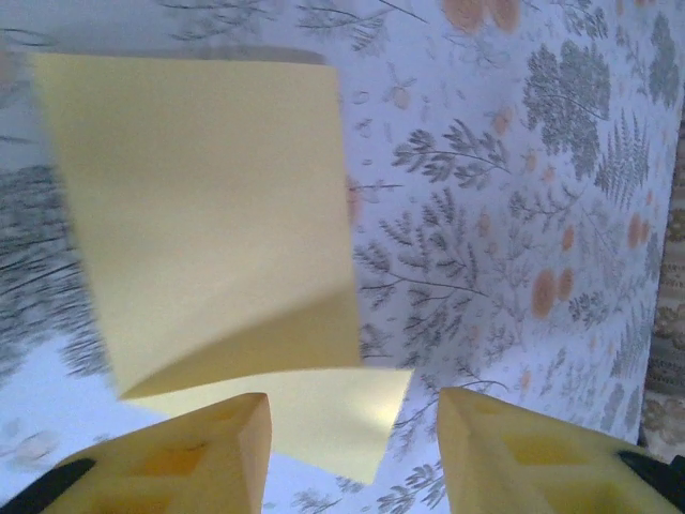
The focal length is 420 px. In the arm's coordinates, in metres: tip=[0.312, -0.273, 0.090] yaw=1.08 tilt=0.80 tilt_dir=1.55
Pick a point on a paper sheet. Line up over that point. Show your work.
Paper sheet: at (203, 214)
Where the gripper would land: (213, 337)
Offset right in the picture ~ -0.002 m
Offset up in the picture ~ 0.043 m
Picture right, in the arm's axes = (cos(yaw), sin(yaw)) = (cos(1.08), sin(1.08)) = (0.471, 0.882)
Picture up, in the arm's axes = (-sin(yaw), cos(yaw)) = (-0.882, 0.471)
Move = offset right * picture right + offset up * picture up = -0.002 * (0.471, 0.882) + 0.043 * (-0.882, 0.471) = (-0.039, 0.018) m
Target = tip + move = (0.312, -0.273) + (-0.039, 0.018) = (0.273, -0.255) m
Length of the move = sqrt((-0.039)**2 + 0.018**2) = 0.043 m
Lined up before moving (within 0.02 m)? 0.043 >= 0.02, so no
